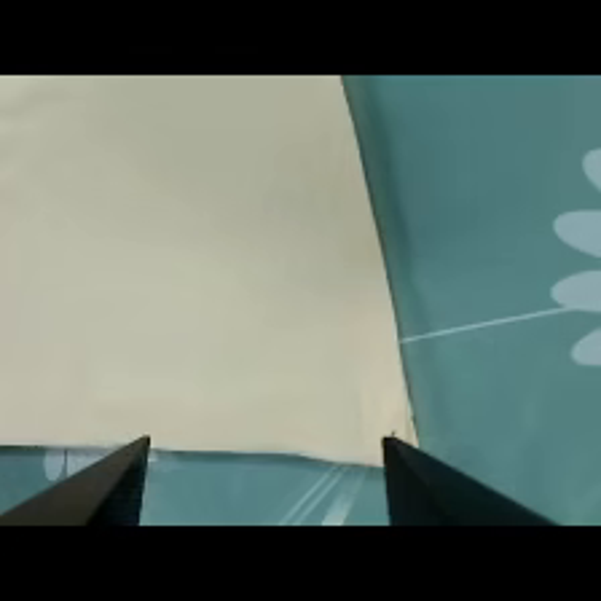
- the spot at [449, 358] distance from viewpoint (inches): 9
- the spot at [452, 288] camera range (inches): 9
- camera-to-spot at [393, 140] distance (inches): 9
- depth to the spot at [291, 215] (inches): 10
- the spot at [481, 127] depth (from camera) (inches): 8
